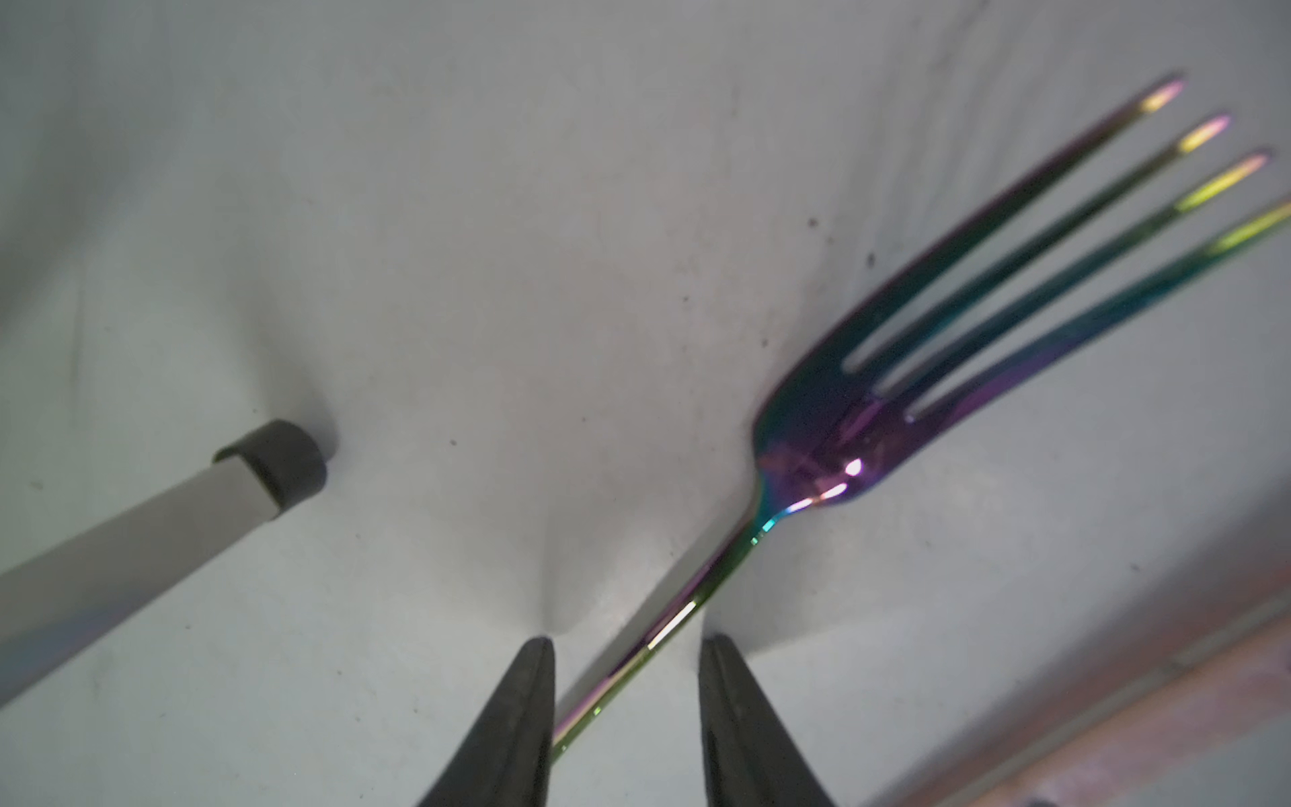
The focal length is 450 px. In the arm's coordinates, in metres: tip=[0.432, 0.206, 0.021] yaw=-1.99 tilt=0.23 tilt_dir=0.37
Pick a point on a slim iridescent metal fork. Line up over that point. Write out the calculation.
Slim iridescent metal fork: at (836, 427)
Spot straight below the gripper: (640, 644)
Gap right in the picture ≈ 0.033 m
Gap up in the picture ≈ 0.052 m
Picture right, in the arm's axes = (cos(yaw), sin(yaw)) = (cos(-1.99), sin(-1.99)) = (-0.407, -0.913)
Picture up, in the arm's axes = (-sin(yaw), cos(yaw)) = (0.913, -0.407)
Move = gap right × picture right + gap up × picture up = 0.033 × (-0.407, -0.913) + 0.052 × (0.913, -0.407) = (0.034, -0.051) m
Goal = tip + move = (0.432, 0.206) + (0.034, -0.051) = (0.466, 0.155) m
Length of the move = √(0.034² + (-0.051)²) = 0.061 m
Lined up before the move (within 0.02 m)? 0.061 ≥ 0.02, so no
